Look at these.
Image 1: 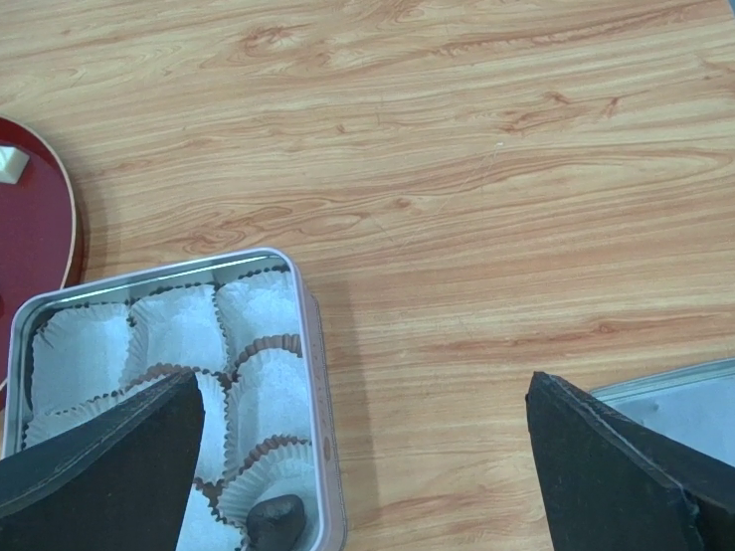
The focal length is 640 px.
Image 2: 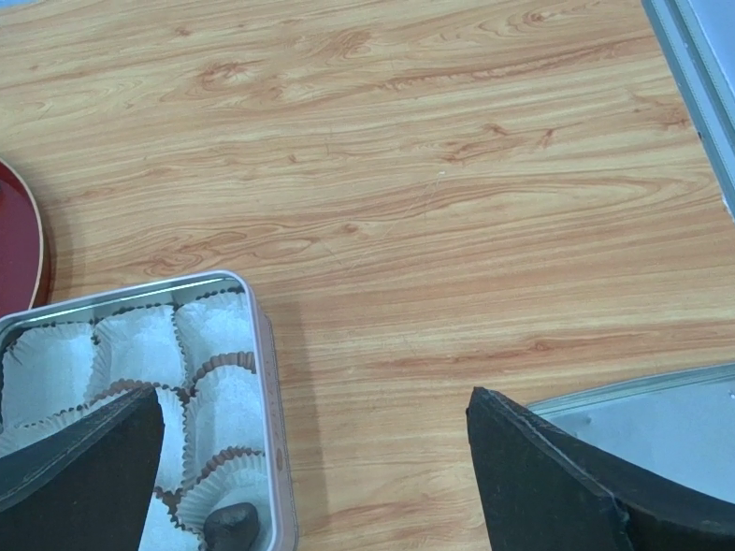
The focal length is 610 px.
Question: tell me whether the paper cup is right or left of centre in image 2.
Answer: left

